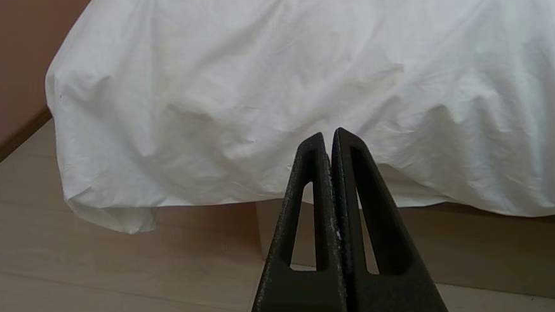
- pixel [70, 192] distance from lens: 21.9 inches
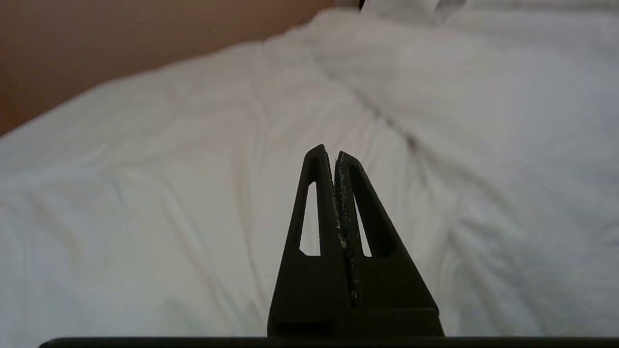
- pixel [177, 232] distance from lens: 15.7 inches
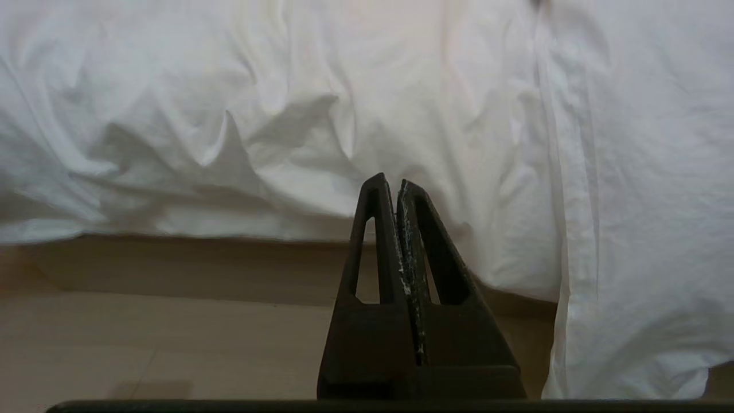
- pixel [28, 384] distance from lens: 30.4 inches
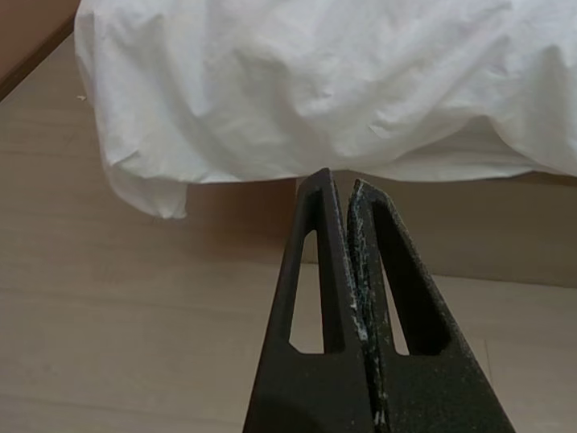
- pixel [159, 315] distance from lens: 36.1 inches
